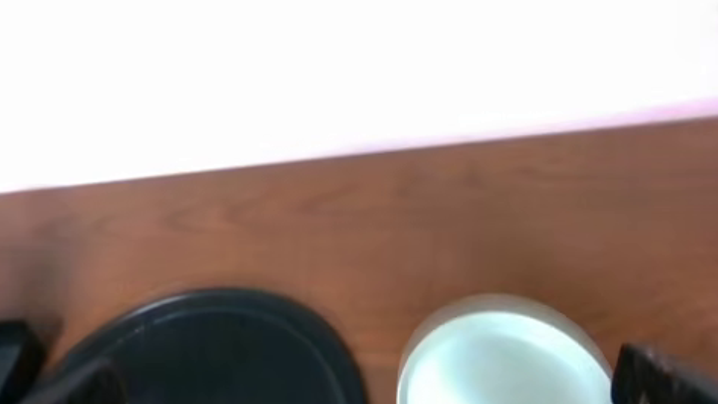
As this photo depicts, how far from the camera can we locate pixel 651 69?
633 mm

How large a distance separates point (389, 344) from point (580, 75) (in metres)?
0.424

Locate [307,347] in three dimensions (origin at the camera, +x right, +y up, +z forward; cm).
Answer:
(-5.4, -15.1, 50.8)

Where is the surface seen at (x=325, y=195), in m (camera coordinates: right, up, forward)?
(-0.046, 0.009, 0.679)

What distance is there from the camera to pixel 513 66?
63.2 centimetres

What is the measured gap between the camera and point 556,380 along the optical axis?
0.444 meters

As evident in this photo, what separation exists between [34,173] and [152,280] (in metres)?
0.328

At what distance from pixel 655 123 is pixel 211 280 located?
2.070ft

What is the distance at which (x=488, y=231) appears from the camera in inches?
23.22

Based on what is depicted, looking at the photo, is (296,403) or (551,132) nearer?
(296,403)

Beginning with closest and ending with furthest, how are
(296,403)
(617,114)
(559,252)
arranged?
(296,403) → (559,252) → (617,114)

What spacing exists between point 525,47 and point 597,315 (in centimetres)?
33.1

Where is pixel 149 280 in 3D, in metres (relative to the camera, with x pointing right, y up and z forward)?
(-0.263, -0.098, 0.613)

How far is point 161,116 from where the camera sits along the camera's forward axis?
68.9 cm

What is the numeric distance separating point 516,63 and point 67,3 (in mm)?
553

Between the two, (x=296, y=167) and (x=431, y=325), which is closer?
(x=431, y=325)

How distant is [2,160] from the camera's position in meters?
0.749

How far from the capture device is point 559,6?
0.583 m

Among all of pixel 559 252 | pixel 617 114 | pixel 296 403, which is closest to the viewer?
pixel 296 403

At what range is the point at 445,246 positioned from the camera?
0.584 m

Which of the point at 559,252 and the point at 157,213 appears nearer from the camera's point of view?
the point at 559,252

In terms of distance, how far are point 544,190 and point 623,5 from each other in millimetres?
234

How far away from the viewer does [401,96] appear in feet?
2.174
